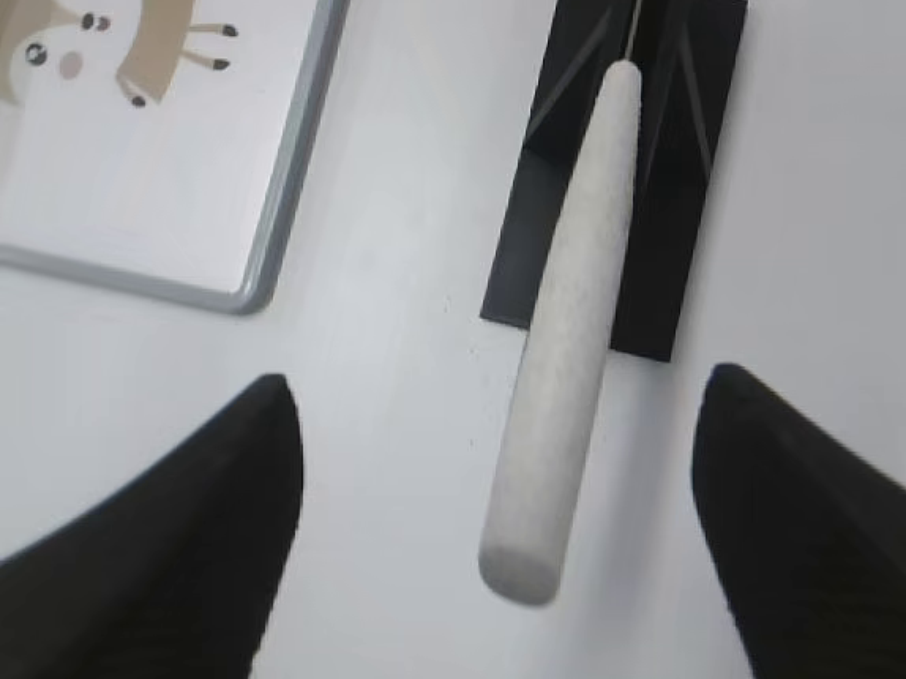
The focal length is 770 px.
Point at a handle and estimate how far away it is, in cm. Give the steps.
Pixel: (542, 461)
Edges: (512, 599), (627, 62)
Span in pixels = √((627 - 512)² + (599 - 62)²) = 549 px
Physical span ≈ 12.6 cm
Distance from the camera = focal length · physical span / span in pixels = 770 · 12.6 / 549 = 17.7 cm
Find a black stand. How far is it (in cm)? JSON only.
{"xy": [671, 188], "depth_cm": 31.1}
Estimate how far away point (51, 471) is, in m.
0.320
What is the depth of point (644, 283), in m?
0.309
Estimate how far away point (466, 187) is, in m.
0.325
